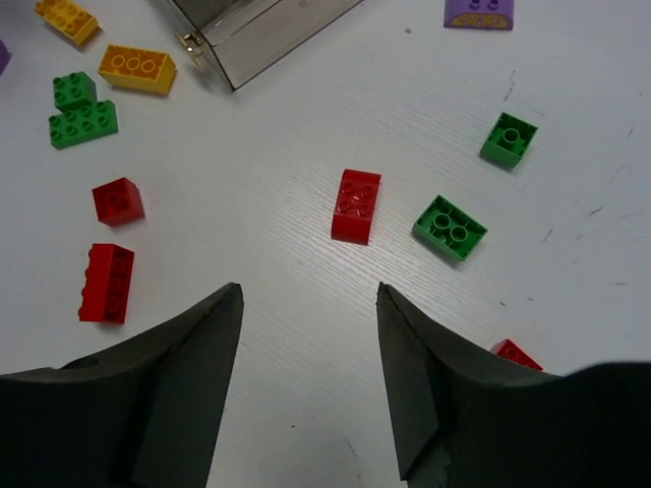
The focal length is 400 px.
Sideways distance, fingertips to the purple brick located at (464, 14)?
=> 13.1 centimetres right.
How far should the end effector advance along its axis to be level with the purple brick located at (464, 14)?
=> About 31.4 centimetres.
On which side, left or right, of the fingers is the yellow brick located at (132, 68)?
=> Left.
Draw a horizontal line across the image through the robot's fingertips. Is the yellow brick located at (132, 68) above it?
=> Yes.
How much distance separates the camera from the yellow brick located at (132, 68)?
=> About 37.3 centimetres.
